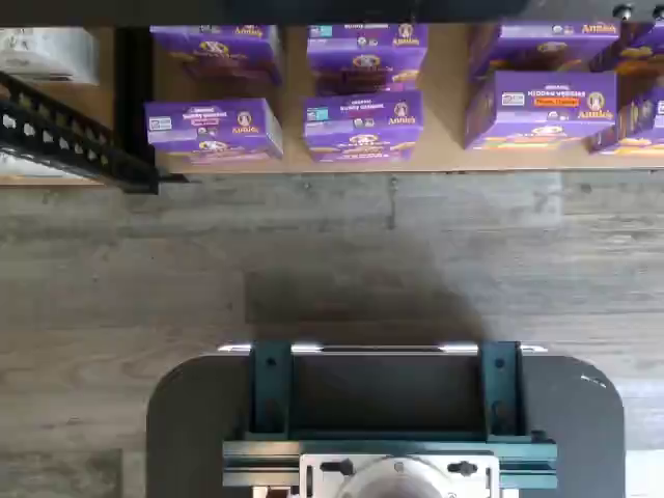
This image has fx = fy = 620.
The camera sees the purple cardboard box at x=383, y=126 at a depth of 28.5in.
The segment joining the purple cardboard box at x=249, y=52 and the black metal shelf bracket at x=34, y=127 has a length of 11.2in.
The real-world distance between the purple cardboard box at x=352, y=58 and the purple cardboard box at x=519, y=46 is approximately 7.7in.
